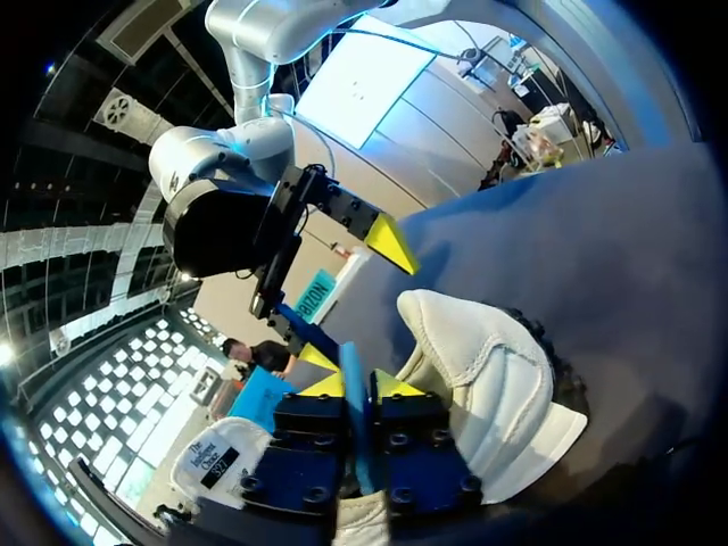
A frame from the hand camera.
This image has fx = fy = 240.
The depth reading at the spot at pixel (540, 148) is four feet.
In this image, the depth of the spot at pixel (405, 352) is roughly one foot.
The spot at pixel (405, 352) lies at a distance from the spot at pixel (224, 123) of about seventeen feet.
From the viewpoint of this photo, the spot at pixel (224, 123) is eleven feet away.
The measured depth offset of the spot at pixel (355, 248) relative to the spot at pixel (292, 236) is six feet.
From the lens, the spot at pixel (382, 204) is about seven feet away.
